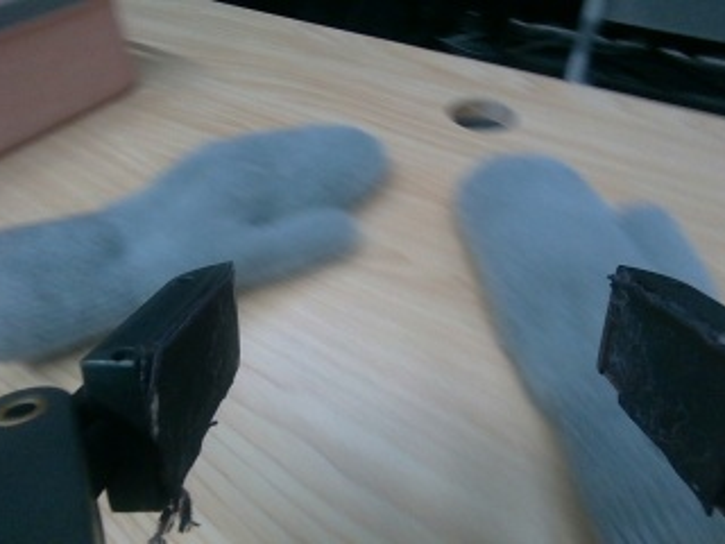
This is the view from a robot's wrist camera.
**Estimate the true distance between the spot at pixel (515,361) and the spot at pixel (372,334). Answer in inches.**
2.6 in

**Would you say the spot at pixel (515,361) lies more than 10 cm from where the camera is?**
yep

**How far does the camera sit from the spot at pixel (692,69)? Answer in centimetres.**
155.0 cm

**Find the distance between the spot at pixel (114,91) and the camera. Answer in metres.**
0.397 m

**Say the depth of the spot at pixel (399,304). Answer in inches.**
9.7 in

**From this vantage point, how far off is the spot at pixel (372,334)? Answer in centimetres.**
23.4 cm

